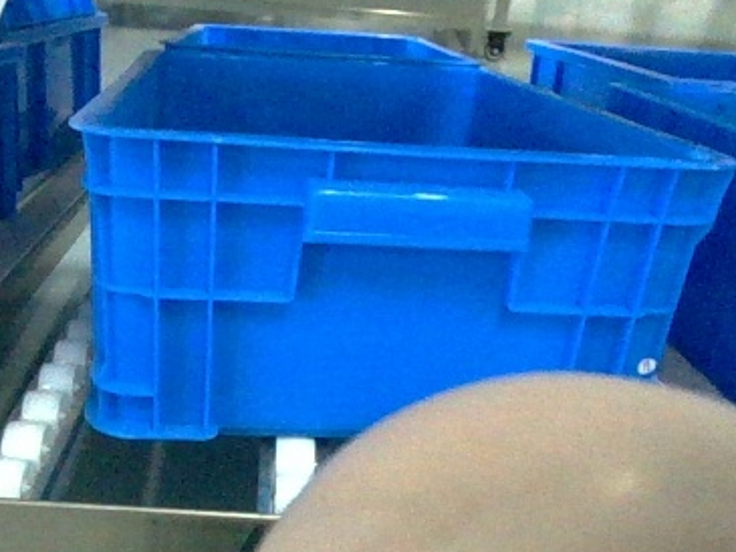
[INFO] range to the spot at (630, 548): 7 centimetres
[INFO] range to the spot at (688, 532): 7 centimetres
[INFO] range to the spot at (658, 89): 79 centimetres
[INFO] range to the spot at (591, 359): 44 centimetres
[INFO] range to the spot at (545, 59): 113 centimetres
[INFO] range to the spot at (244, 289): 40 centimetres
